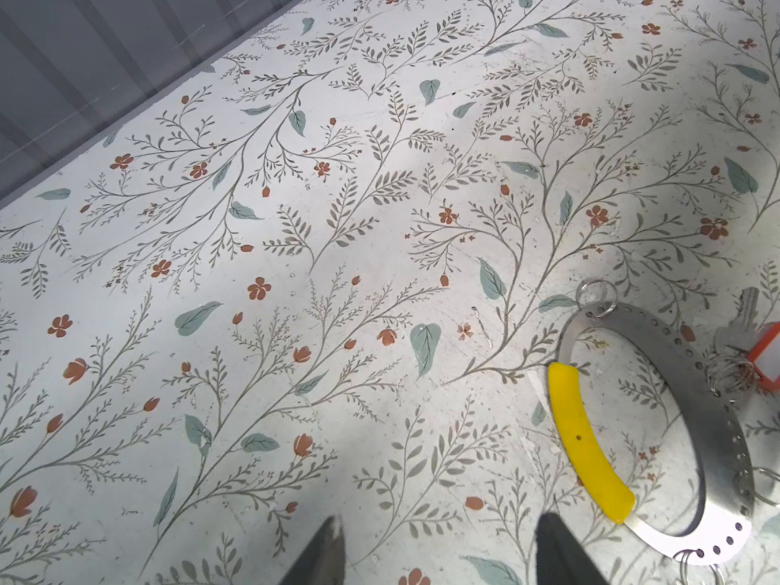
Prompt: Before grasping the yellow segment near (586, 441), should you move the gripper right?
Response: yes

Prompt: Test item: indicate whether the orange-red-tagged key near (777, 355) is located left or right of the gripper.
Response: right

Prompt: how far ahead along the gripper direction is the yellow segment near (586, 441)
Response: 0.097 metres

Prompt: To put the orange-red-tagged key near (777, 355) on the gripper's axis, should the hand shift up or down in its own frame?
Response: down

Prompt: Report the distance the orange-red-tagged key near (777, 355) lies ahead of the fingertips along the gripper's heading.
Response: 0.121 metres

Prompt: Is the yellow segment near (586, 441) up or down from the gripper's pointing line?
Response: down

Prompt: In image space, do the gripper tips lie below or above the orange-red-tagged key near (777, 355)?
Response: below

